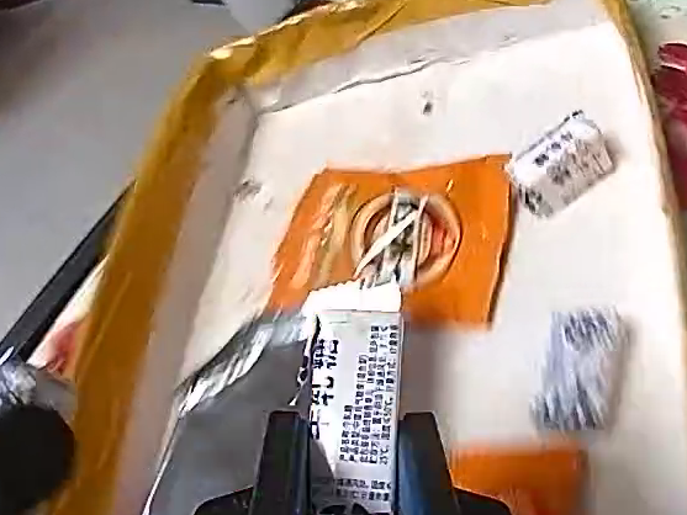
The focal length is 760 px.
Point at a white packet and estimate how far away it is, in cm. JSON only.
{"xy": [353, 409], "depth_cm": 12.3}
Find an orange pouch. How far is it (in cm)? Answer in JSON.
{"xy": [399, 237], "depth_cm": 26.6}
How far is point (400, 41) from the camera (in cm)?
32.6
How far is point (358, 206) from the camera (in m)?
0.283
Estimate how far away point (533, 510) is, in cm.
18.9
